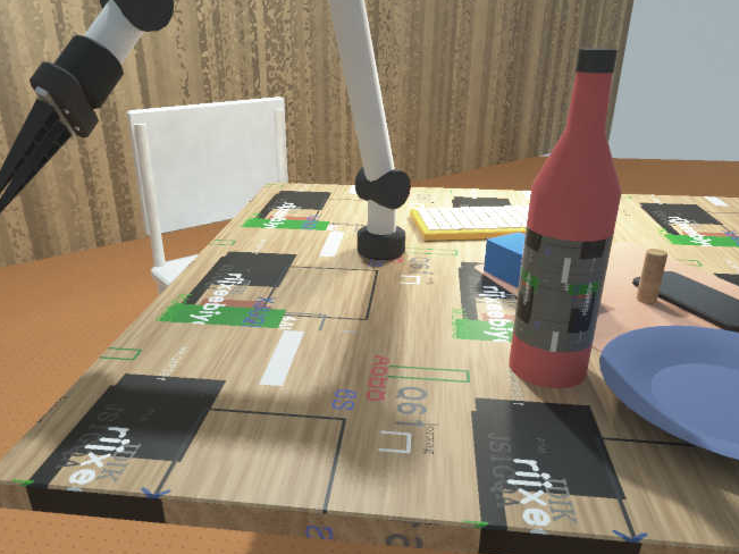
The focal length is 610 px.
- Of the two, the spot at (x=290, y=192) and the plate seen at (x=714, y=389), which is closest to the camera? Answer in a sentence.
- That's the plate seen at (x=714, y=389).
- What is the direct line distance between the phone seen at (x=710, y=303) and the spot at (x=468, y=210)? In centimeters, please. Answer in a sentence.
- They're about 42.2 cm apart.
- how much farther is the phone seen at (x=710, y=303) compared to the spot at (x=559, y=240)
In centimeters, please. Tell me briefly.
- Around 21.3 cm deeper.
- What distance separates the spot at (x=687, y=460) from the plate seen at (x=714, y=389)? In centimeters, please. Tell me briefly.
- 11.8 cm or so.
